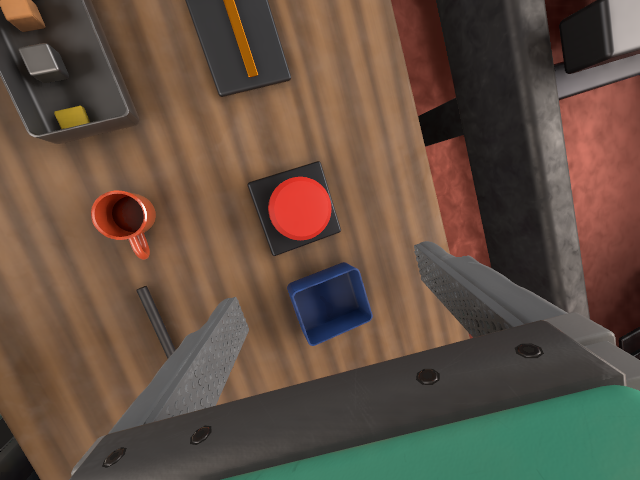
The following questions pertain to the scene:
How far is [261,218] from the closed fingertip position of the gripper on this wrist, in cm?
33.4

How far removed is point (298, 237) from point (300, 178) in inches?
3.62

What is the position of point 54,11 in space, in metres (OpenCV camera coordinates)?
(-0.357, -0.307, 0.405)

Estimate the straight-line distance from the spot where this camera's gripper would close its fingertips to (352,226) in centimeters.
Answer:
37.9

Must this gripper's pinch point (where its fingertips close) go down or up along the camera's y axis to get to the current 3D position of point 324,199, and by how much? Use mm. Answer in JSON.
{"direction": "up", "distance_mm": 94}

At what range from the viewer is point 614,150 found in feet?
4.967

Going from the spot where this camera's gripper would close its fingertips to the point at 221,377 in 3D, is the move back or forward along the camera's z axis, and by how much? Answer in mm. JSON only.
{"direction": "back", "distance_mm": 43}

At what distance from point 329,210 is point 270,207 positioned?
0.307 ft

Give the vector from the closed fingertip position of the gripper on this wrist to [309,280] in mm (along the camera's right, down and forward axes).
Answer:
(-23, 39, 326)

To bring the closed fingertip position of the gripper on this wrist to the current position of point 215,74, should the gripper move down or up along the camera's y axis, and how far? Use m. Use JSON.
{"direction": "up", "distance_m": 0.280}

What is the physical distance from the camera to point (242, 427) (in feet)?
0.210

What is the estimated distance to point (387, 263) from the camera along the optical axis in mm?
581

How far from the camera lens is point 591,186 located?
1.501 meters

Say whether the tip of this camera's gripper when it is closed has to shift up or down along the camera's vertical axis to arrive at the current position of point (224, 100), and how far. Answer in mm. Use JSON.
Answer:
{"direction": "up", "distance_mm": 249}

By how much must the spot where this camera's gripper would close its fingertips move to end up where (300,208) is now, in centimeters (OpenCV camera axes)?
(-3.5, -7.8, 28.2)

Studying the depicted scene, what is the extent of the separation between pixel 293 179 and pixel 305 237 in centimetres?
9.2

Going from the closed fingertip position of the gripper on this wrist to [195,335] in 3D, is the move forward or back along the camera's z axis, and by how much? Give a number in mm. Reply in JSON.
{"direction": "back", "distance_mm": 39}

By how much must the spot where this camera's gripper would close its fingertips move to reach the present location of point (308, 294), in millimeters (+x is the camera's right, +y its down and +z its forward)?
(-26, 69, 360)

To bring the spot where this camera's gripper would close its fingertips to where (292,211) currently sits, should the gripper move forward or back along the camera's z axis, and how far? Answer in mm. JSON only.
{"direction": "forward", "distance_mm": 280}

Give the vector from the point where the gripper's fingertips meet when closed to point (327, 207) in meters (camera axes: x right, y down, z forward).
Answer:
(0.007, -0.081, 0.295)
